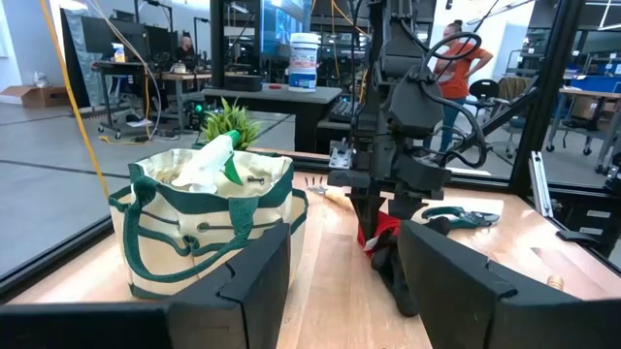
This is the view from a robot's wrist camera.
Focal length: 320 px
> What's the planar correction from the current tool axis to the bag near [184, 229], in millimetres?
It's 113 millimetres left and 69 millimetres down in the gripper's frame.
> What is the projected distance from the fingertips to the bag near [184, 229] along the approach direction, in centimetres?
About 12.5 centimetres along the axis.
